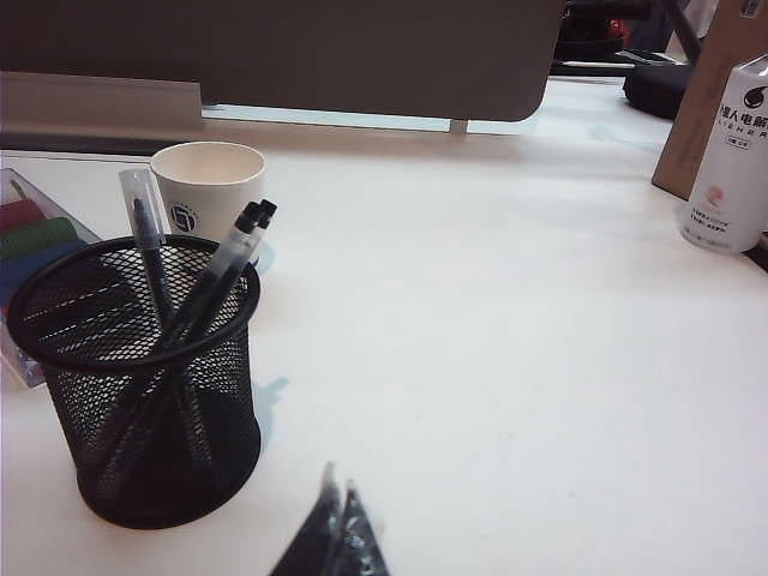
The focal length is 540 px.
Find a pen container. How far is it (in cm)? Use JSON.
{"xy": [161, 429], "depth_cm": 20.7}
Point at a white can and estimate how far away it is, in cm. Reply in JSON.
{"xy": [724, 219], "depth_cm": 48.1}
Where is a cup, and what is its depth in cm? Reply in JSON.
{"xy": [233, 171], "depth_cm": 38.9}
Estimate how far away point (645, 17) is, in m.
1.104
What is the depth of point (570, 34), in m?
1.102
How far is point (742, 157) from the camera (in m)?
0.452
